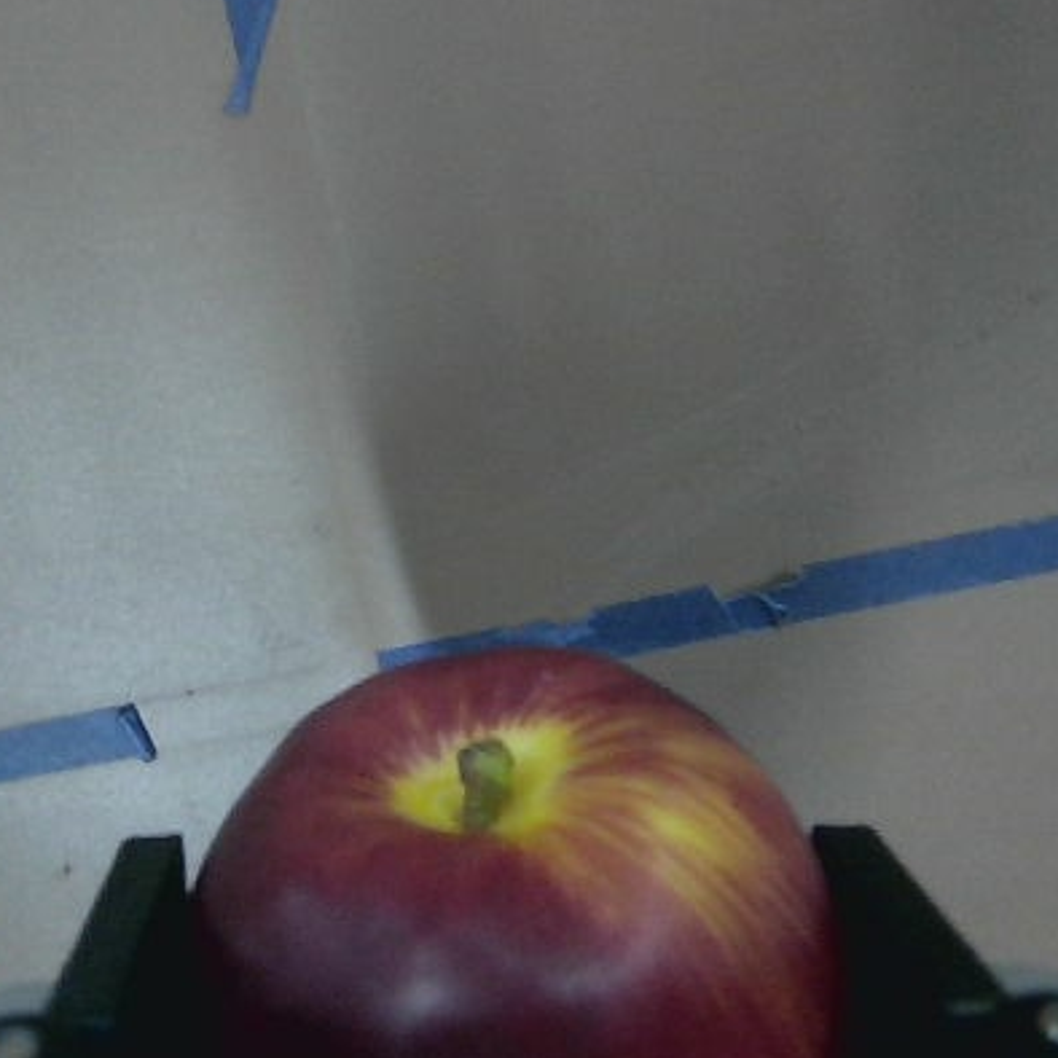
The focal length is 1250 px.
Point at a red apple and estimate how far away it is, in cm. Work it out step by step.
Position in the image: (511, 860)
Endpoints: (205, 860), (814, 860)
Size in the image = 814 − 205 = 609 px
Real size ≈ 7.1 cm
Distance = focal length × real size ÷ size in the image = 1250 × 7.1 ÷ 609 = 14.6 cm
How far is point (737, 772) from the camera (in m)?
0.149
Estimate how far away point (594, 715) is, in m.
0.153
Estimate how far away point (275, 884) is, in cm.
14.0
